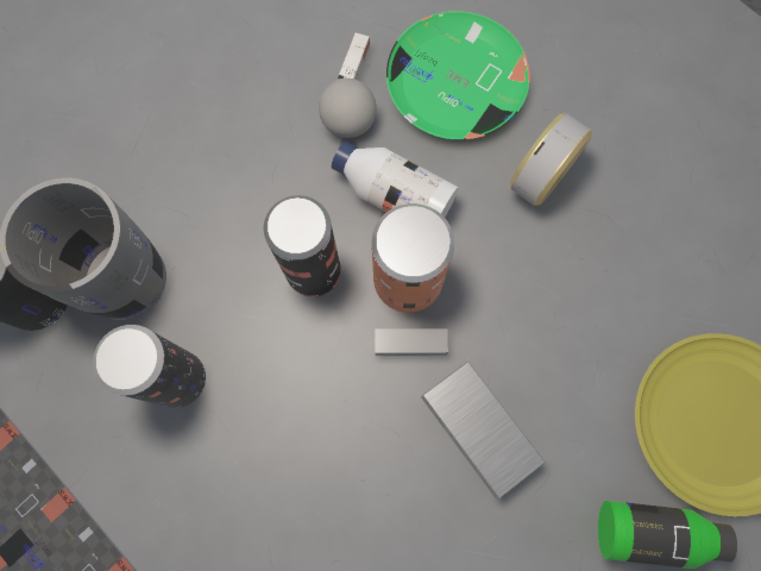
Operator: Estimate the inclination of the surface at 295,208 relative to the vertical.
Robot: 90°
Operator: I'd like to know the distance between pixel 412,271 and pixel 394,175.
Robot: 0.131 meters
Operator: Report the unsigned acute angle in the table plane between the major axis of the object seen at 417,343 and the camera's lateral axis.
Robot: 0°
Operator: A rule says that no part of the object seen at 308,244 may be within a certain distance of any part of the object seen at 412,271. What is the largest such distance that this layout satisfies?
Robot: 0.032 meters
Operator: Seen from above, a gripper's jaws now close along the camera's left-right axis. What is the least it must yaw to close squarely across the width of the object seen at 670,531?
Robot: 83°
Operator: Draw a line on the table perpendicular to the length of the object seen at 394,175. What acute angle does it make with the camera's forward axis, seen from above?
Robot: 30°
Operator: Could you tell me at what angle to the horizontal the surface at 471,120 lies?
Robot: 1°
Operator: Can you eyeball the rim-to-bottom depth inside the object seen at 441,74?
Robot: 0.013 meters
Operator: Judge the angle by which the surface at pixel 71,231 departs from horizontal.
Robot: 87°
